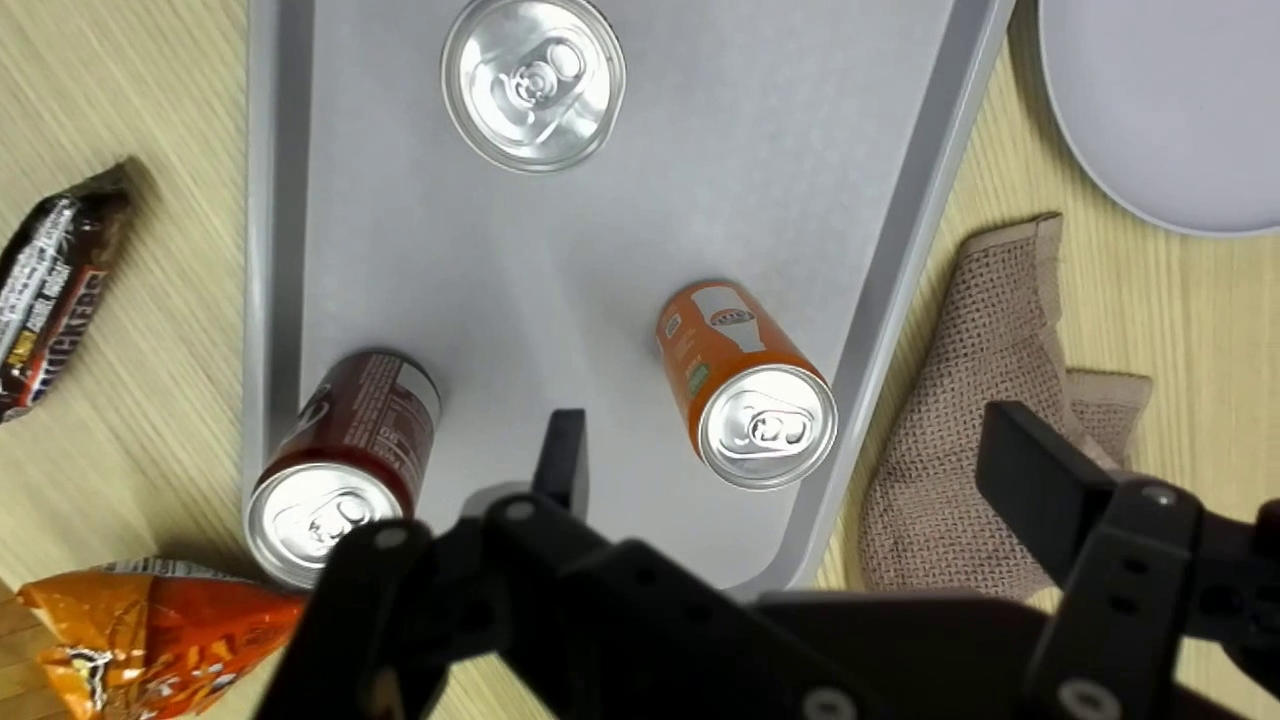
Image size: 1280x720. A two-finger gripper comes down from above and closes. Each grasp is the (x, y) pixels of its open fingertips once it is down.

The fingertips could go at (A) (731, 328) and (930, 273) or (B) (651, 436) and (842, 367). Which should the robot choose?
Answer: B

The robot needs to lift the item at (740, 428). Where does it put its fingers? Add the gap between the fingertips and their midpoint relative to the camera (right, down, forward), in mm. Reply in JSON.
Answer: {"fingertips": [[664, 439], [827, 345]], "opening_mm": 78, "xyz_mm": [41, 17, 302]}

